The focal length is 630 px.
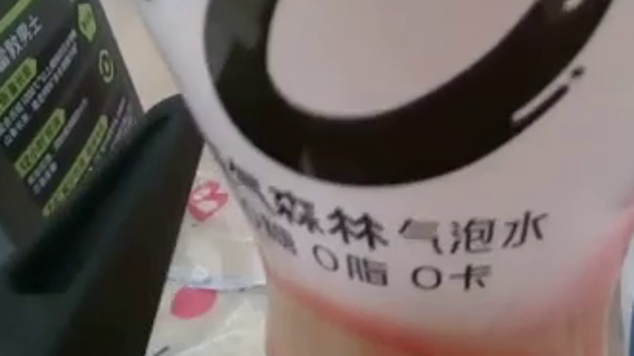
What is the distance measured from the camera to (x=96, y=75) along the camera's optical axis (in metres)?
0.156

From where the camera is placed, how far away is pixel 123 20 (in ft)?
0.772

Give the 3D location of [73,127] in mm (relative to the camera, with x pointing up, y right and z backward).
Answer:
(11, -53, -145)

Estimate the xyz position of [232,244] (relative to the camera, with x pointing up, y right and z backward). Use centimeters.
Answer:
(-2.1, -2.6, -21.0)

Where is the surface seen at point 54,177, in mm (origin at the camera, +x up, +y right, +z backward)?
(1, -54, -139)

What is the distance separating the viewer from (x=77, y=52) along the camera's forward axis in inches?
5.80

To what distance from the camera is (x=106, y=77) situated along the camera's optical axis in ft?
0.525

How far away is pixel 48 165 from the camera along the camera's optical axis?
0.138 meters

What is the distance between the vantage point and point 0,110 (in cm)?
12.4

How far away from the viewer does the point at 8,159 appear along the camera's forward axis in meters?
0.127

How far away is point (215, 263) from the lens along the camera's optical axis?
0.206 metres

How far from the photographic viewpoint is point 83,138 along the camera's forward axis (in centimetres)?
14.9
